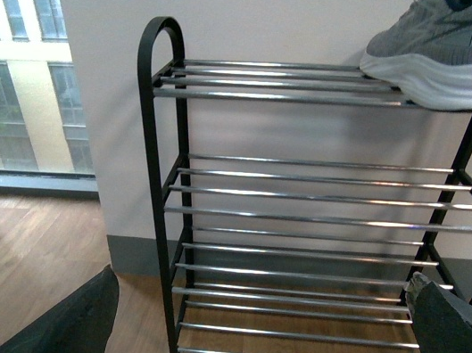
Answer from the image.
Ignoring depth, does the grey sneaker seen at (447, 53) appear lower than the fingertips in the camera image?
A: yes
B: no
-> B: no
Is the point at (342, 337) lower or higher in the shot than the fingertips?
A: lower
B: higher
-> A: lower
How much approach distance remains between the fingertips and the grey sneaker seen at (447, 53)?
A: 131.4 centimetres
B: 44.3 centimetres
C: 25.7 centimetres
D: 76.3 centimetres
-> C: 25.7 centimetres
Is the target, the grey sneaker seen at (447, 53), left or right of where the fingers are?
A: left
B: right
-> B: right
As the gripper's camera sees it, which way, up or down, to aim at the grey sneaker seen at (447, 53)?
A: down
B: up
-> B: up
